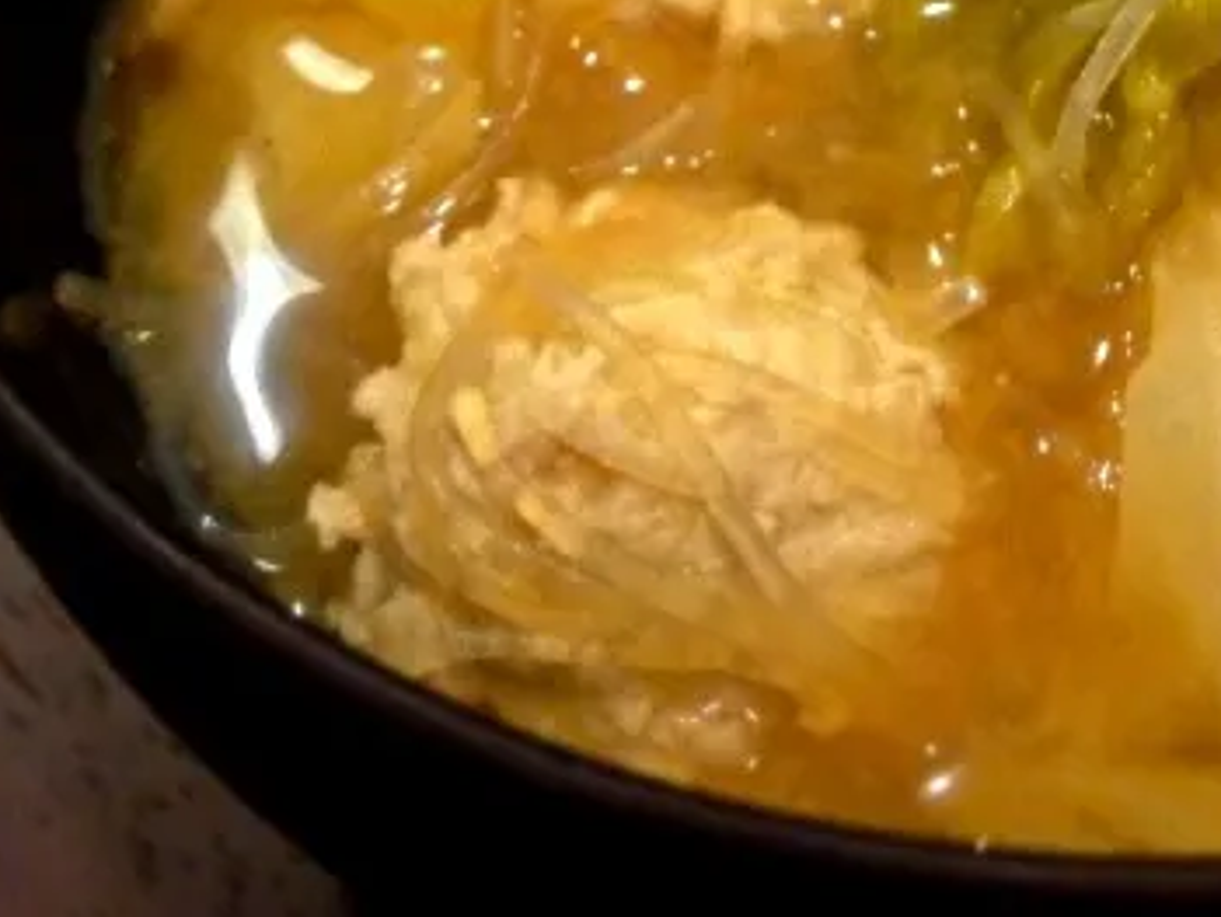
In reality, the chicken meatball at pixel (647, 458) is thirty-five millimetres wide.
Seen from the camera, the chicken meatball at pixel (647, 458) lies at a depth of two hundred fifty-eight millimetres.
